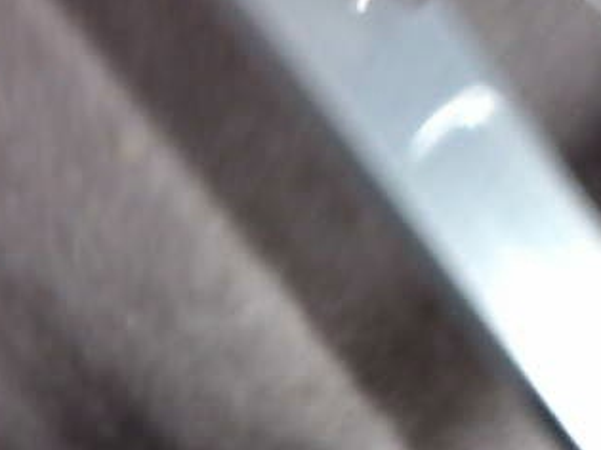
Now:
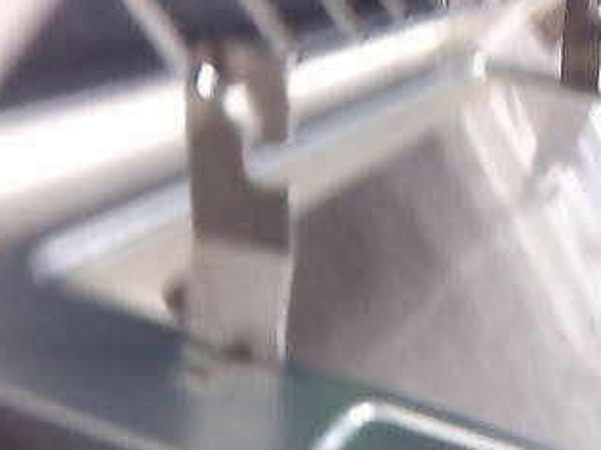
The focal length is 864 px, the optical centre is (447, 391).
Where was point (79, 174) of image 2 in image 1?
out of view
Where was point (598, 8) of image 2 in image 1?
out of view
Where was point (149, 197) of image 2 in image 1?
out of view
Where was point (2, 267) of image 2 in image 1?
out of view
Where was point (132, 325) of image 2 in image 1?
out of view
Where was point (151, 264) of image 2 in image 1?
out of view
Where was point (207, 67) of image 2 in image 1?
out of view
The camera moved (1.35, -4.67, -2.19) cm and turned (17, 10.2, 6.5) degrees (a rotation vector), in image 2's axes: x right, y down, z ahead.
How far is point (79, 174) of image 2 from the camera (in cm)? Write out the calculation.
Match in image 1: out of view, so can't triangulate
Depth by eye ≈ 16.1 cm
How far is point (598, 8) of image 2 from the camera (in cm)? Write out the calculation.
Match in image 1: out of view, so can't triangulate
Depth by eye ≈ 36.2 cm
